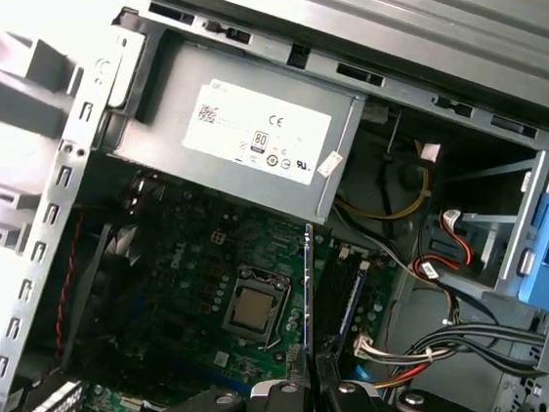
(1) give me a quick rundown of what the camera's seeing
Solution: It's a view into an open desktop computer case, with a circuit board at the bottom and a big metal box with a label above it. Bundles of cables run along the right side. Part of the gripper shows at the bottom edge.
(2) Need the closer of the silver square processor socket @ 255,309 and the surface at 179,132 to the camera.
Solution: The surface at 179,132.
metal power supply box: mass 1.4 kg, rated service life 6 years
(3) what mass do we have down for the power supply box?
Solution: The power supply box is listed at 1.4 kg.
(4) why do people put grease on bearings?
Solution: Grease cuts friction and wear between the moving parts and helps keep dirt and moisture out.
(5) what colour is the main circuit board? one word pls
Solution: Green
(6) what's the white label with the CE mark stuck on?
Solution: It's stuck on the grey metal power supply box.
